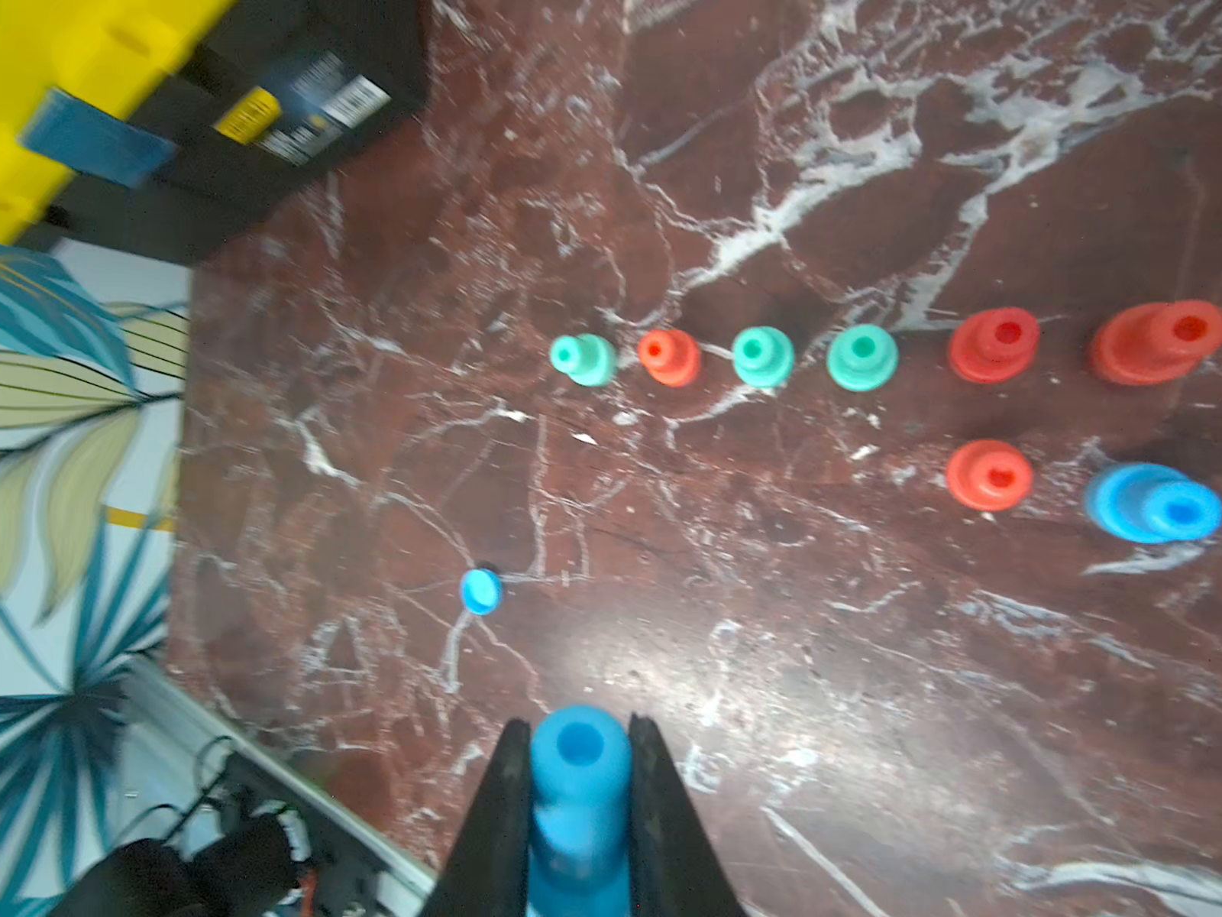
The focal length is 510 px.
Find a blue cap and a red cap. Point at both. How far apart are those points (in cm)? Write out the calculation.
Blue cap: pixel (478, 584), depth ≈ 33.5 cm
Red cap: pixel (1155, 338), depth ≈ 16.6 cm
Gap in the image plane ≈ 27.7 cm
Depth gap = 33.5 - 16.6 = 16.9 cm
Straight-line distance = sqrt(gap in the image plane^2 + depth gap^2) = sqrt(27.7^2 + 16.9^2) = 32.4 cm
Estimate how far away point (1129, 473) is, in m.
0.182
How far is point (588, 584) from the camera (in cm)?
30.3
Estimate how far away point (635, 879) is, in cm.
7.6
